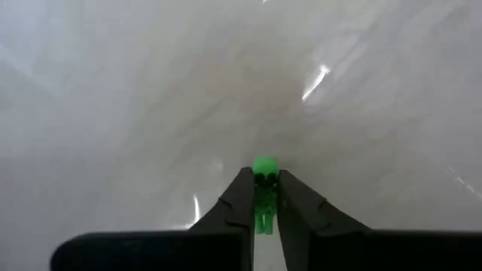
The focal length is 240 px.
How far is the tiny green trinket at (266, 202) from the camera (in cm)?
10.8
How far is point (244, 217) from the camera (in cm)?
6.4
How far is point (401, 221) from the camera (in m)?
0.117
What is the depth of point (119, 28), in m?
0.110
